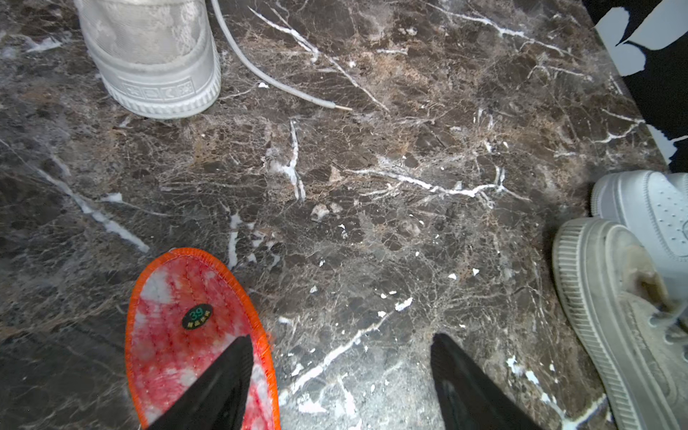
Compute the lateral displacement of the shoe at (607, 280) from the center of the fingertips.
right by 0.251 m
What's the camera's distance to the shoe at (607, 280)?
0.224 m
